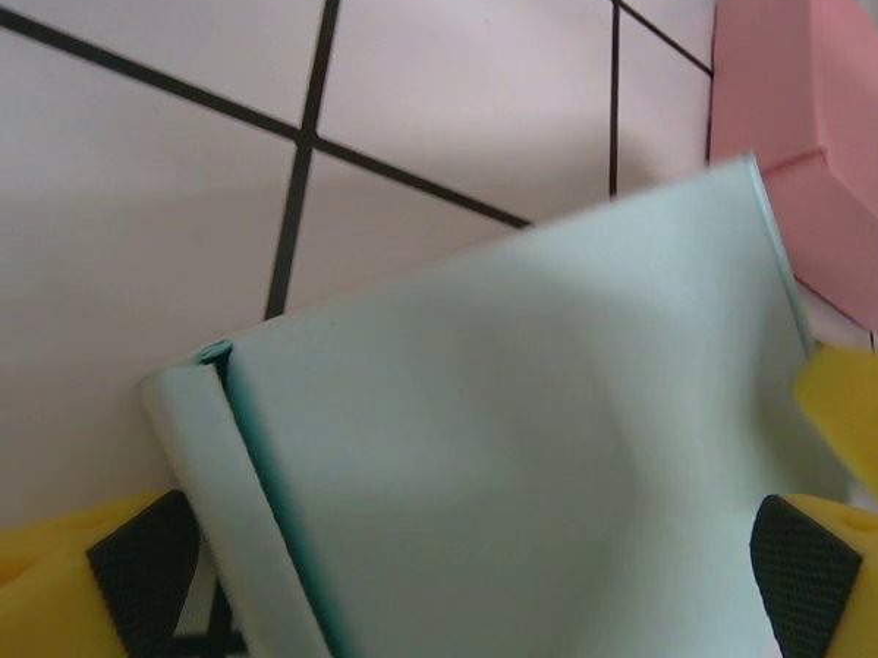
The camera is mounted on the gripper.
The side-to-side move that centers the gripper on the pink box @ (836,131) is 12cm to the right.
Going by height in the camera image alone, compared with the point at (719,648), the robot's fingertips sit higher.
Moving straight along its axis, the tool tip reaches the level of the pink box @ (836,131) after 13cm.
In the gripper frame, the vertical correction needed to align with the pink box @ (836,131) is 4cm up.
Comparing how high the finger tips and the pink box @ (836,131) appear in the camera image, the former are lower.
